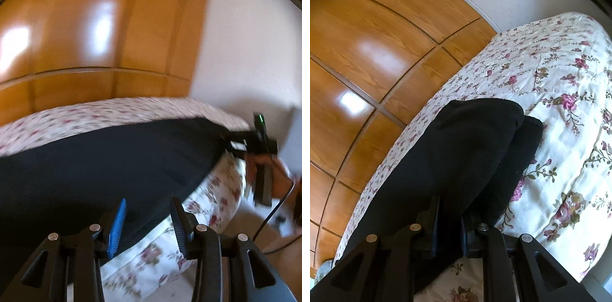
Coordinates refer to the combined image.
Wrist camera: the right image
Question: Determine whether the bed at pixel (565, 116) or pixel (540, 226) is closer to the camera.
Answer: That's pixel (540, 226).

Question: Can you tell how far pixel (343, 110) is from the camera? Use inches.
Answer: Pixel (343, 110) sits about 16.2 in away.

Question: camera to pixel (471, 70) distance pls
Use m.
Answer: That's 0.425 m.

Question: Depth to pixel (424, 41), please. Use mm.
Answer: Roughly 485 mm.

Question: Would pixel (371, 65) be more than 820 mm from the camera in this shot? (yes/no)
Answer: no

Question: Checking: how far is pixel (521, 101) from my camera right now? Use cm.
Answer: It's roughly 15.4 cm from the lens.

